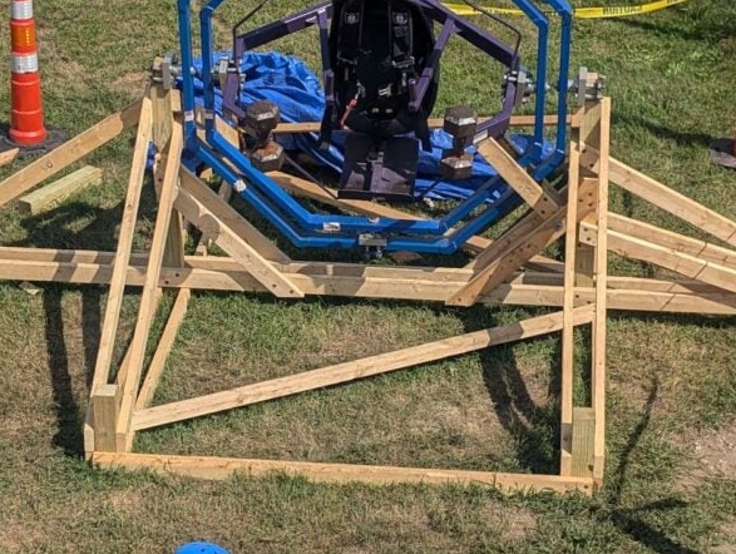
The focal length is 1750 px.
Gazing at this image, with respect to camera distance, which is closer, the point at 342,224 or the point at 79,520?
the point at 79,520

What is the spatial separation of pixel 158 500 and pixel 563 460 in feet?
5.90

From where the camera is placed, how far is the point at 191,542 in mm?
7452

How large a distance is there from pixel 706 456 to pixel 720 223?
1.39 m

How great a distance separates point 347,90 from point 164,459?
2.34 m

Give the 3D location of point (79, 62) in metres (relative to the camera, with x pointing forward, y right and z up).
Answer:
(12.25, -2.03, 1.51)

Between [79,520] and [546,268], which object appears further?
[546,268]

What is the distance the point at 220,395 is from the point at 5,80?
4.50 m

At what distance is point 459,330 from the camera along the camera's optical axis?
9.14 metres

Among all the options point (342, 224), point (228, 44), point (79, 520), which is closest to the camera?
point (79, 520)

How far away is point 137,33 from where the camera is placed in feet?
41.7

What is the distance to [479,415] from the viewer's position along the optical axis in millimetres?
8459

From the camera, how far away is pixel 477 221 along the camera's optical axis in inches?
353

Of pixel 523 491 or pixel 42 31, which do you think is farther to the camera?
pixel 42 31

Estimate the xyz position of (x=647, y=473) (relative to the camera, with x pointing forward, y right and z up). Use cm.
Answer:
(803, 127, -89)

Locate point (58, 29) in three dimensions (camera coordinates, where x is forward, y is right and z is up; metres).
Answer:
(12.78, -2.28, 1.82)

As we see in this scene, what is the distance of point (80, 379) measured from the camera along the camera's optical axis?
8.64 m

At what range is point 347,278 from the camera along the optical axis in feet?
30.1

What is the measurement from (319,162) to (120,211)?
120 centimetres

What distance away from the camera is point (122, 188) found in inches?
410

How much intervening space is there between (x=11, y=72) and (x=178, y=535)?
15.2 feet

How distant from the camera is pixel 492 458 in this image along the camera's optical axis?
26.7ft

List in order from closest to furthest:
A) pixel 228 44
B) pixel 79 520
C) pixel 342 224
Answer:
pixel 79 520 < pixel 342 224 < pixel 228 44
